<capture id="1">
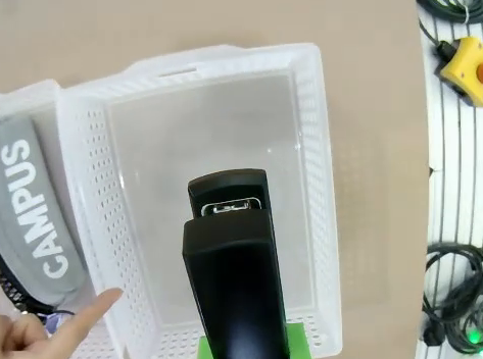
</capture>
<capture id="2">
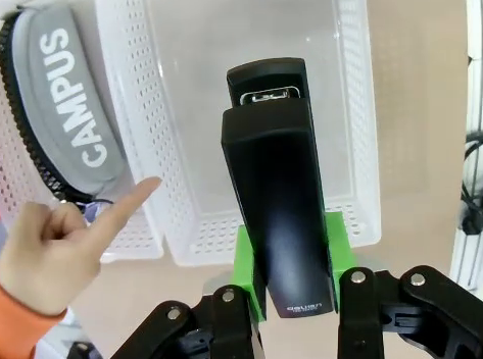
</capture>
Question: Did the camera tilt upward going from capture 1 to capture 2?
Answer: No

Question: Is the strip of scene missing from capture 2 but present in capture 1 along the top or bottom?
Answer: Top

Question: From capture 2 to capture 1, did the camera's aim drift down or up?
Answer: Up

